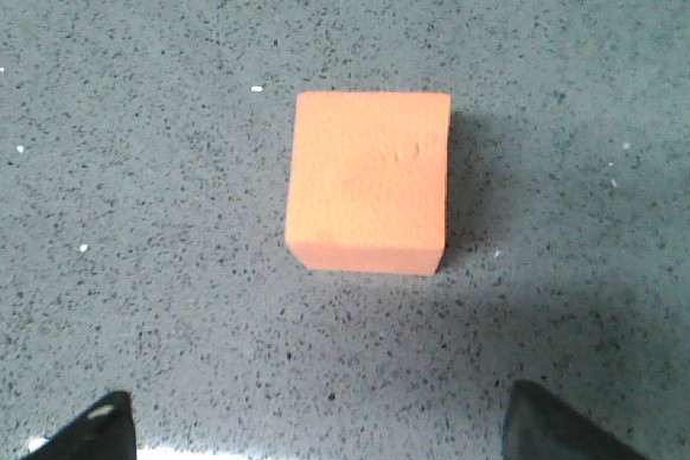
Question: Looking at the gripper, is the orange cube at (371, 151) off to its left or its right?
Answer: right

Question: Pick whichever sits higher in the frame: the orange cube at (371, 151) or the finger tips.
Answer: the orange cube at (371, 151)

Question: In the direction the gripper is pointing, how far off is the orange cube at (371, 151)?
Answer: 125 mm

